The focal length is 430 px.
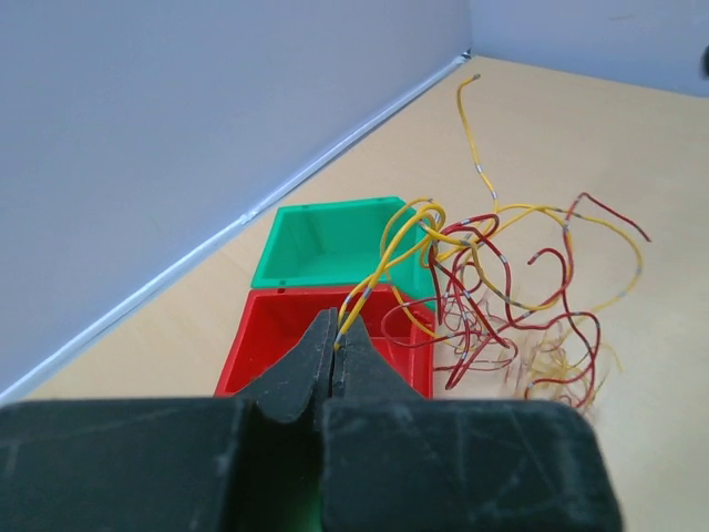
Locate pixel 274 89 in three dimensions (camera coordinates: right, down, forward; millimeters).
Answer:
(-114, -250, 589)

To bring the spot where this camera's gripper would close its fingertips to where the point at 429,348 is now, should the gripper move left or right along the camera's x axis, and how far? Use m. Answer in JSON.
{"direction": "right", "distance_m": 0.071}

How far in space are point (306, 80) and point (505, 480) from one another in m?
0.659

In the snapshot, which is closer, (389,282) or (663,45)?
(389,282)

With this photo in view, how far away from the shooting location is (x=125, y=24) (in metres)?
0.440

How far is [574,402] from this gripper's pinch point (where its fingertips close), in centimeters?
31.1

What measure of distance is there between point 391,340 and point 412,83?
0.524 m

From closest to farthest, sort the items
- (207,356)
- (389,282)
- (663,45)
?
(389,282)
(207,356)
(663,45)

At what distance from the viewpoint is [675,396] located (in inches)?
14.09

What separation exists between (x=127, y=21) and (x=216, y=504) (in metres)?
0.540

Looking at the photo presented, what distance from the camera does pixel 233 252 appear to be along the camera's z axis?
0.596 metres

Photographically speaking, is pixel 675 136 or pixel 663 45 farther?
pixel 663 45

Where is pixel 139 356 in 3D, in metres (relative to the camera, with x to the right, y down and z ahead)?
(-0.260, 0.100, 0.512)

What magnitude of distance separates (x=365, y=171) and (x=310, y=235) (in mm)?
181

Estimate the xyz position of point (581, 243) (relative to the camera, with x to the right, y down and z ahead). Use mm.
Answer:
(248, -32, 478)

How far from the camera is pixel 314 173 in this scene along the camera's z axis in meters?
0.678

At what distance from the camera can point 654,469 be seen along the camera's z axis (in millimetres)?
329

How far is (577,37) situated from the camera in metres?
0.679

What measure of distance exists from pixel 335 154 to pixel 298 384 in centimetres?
64.5

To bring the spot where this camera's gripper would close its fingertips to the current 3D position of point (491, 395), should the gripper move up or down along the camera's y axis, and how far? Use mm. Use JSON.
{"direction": "down", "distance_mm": 95}

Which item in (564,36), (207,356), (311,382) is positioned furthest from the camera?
(564,36)

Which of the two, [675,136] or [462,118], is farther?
[462,118]

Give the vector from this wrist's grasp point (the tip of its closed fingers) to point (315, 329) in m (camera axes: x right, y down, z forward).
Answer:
(-0.006, 0.000, -0.027)

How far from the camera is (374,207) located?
481 millimetres

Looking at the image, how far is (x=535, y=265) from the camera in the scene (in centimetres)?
47.3

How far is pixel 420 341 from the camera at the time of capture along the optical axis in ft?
1.294

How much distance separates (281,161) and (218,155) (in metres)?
0.104
